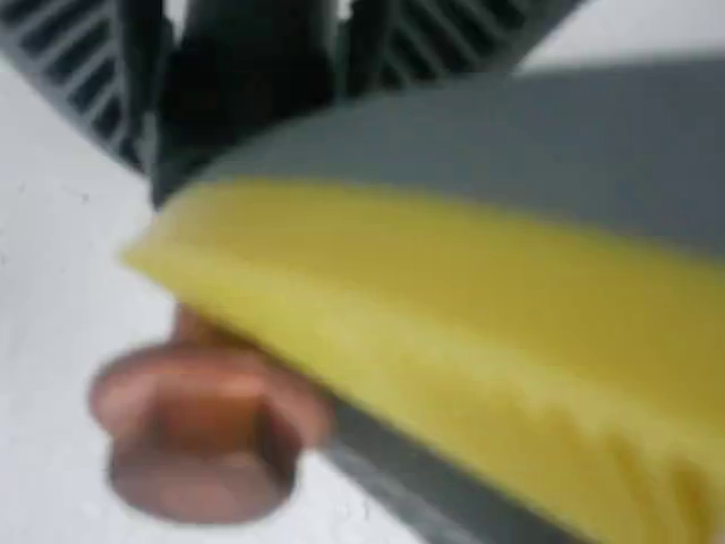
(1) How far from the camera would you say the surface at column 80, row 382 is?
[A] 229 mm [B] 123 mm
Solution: [A] 229 mm
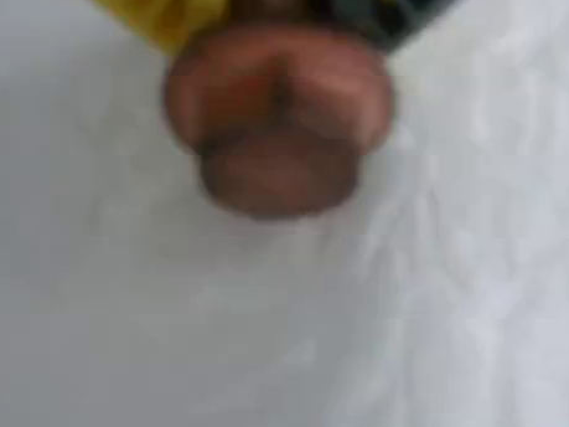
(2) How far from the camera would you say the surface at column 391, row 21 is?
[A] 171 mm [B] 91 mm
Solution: [B] 91 mm
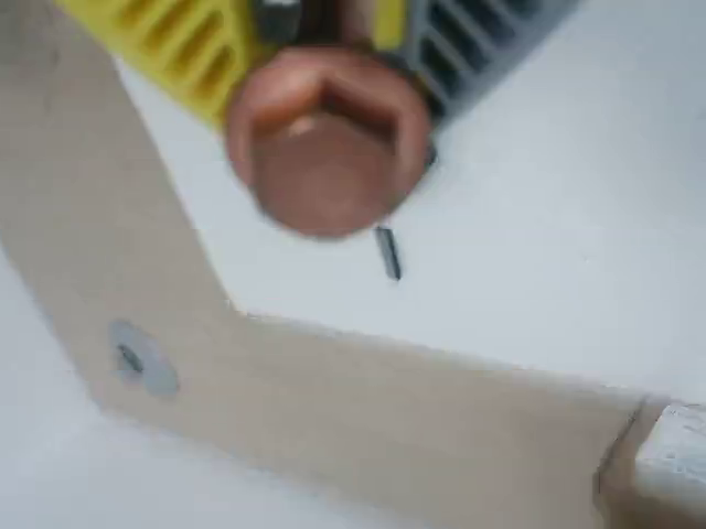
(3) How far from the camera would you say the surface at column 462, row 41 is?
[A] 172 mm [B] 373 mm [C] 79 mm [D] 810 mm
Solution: [C] 79 mm
